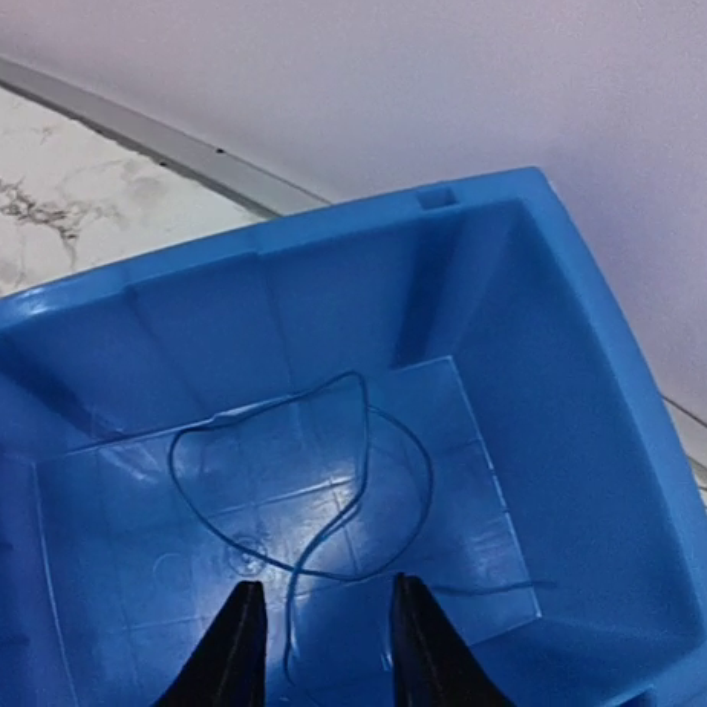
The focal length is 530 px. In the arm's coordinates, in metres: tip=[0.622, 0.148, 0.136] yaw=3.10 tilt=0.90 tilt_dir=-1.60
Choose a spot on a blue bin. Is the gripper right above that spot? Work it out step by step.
Blue bin: pixel (464, 308)
Going straight down, the gripper lands at: (330, 586)
Gap right in the image ≈ 0.052 m
Gap up in the image ≈ 0.098 m
Image right, in the arm's axes = (cos(yaw), sin(yaw)) = (cos(3.10), sin(3.10)) = (-0.999, 0.042)
Image up, in the arm's axes = (-sin(yaw), cos(yaw)) = (-0.042, -0.999)
Move = gap right × image right + gap up × image up = 0.052 × (-0.999, 0.042) + 0.098 × (-0.042, -0.999) = (-0.056, -0.096) m
New position = tip + move = (0.622, 0.148) + (-0.056, -0.096) = (0.566, 0.052) m
Length of the move = √((-0.056)² + (-0.096)²) = 0.111 m
Lined up (within 0.02 m)? 0.111 ≥ 0.02, so no
